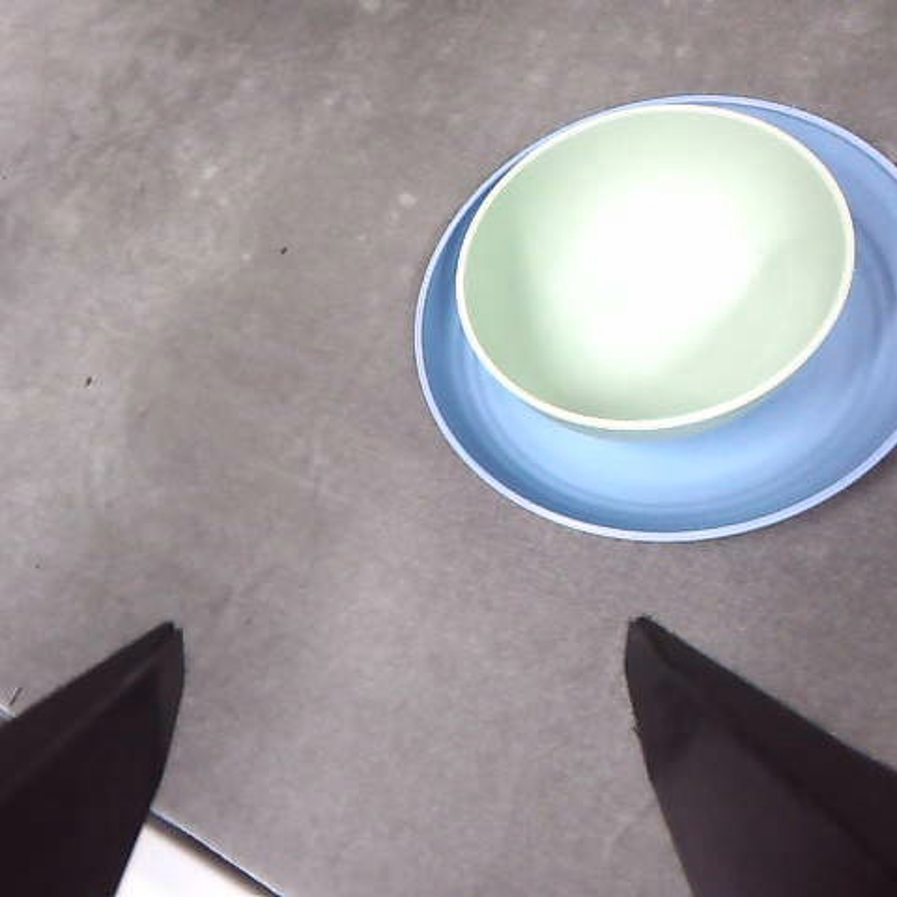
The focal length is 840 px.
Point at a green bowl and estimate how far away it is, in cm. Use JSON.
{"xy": [656, 266], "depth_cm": 36.4}
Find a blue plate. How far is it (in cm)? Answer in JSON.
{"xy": [776, 458], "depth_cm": 31.5}
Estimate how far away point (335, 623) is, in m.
0.347
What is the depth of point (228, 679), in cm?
35.2
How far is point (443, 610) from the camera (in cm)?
33.5
